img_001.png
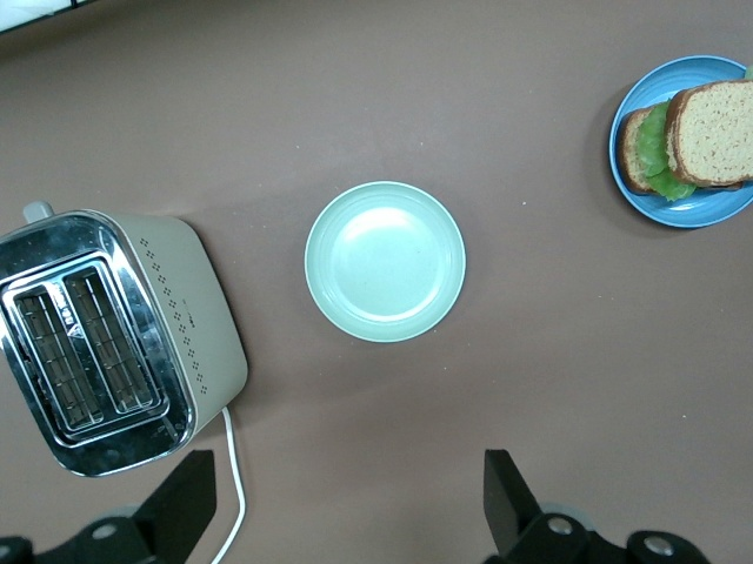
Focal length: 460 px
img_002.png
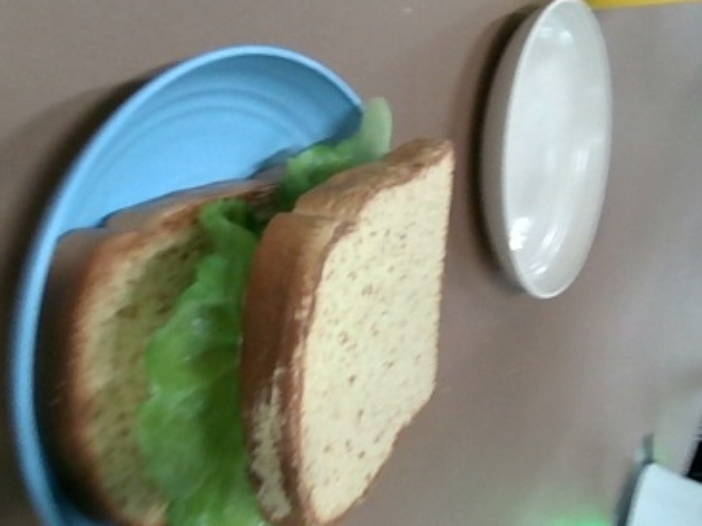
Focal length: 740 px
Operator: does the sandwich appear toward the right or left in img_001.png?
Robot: right
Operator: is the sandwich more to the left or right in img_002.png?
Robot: left
